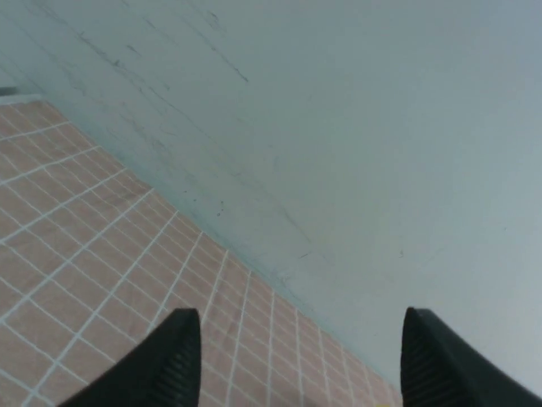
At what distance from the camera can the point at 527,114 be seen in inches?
28.83

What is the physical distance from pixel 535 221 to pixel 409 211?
19.6cm

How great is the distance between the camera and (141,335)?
455mm

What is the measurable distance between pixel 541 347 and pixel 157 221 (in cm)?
65.7

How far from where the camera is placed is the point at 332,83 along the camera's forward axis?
0.731 meters

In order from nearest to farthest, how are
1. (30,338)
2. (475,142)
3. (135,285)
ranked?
(30,338)
(135,285)
(475,142)

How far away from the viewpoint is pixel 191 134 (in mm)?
753

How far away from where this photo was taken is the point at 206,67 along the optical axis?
2.387ft

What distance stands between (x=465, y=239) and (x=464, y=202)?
6.1 cm

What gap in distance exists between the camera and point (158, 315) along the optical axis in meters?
0.499

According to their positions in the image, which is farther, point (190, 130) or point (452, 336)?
point (190, 130)

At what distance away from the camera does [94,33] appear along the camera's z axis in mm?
718

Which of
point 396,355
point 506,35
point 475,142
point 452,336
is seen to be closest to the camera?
point 452,336

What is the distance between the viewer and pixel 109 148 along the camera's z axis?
75.9 centimetres

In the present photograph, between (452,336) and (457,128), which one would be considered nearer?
(452,336)

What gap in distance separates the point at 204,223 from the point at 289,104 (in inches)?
8.74

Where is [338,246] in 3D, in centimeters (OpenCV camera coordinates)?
(10.6, 6.7, 79.9)

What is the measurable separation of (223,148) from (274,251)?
18.0 cm

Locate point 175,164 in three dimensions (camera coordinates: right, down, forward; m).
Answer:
(-0.142, -0.058, 0.765)

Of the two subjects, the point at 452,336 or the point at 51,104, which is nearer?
the point at 452,336

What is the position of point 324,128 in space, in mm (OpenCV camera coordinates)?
(79, -111, 749)

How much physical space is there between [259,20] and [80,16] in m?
0.245

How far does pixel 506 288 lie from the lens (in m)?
0.813
